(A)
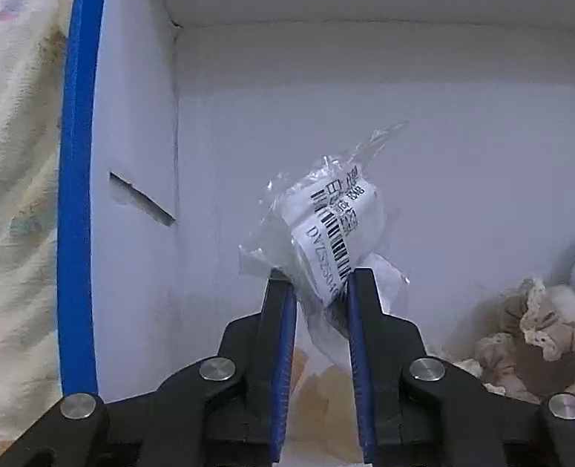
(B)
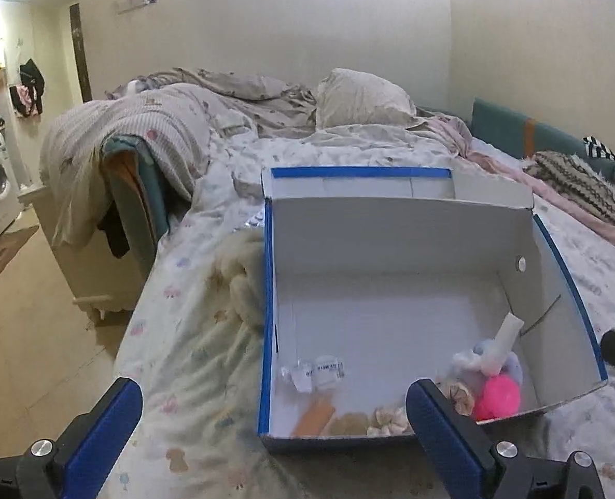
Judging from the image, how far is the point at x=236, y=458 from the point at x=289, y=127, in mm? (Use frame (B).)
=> Estimated: 1268 mm.
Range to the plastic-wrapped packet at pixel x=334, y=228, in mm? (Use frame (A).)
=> 117 mm from the camera.
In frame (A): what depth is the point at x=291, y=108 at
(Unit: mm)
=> The point at x=291, y=108 sits about 220 mm away.
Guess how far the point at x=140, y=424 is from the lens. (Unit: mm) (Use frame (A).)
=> Its depth is about 76 mm.
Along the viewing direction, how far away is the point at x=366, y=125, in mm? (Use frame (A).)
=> The depth is 220 mm.
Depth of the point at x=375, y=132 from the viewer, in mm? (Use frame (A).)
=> The depth is 219 mm.
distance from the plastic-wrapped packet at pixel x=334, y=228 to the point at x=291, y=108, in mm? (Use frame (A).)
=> Straight line: 120 mm.
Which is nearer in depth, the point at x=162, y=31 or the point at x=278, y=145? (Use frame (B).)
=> Closer: the point at x=278, y=145
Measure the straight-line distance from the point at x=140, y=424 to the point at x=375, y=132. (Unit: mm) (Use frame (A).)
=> My estimate is 181 mm.
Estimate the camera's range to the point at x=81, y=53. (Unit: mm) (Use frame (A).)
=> It's 102 mm away.
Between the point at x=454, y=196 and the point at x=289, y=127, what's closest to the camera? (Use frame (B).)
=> the point at x=454, y=196
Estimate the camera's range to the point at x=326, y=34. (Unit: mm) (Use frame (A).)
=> The camera is 225 mm from the point at x=326, y=34.
